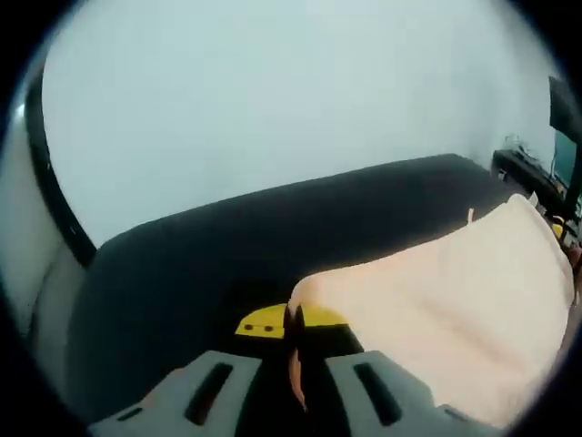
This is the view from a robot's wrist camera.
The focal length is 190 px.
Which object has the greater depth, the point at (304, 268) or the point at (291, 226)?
The point at (291, 226).
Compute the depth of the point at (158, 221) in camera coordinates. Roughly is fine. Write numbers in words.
Three hundred forty-two millimetres.
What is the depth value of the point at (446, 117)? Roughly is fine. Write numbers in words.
Four hundred thirty-eight millimetres.
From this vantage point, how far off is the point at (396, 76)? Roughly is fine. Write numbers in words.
Three hundred twenty-four millimetres.
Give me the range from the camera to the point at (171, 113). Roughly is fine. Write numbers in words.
Two hundred forty-six millimetres.
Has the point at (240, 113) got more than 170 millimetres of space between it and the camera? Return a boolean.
True
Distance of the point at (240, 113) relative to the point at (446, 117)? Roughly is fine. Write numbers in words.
Six hundred fifty-six millimetres.
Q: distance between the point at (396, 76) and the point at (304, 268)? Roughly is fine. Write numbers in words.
Four hundred eighty-one millimetres.
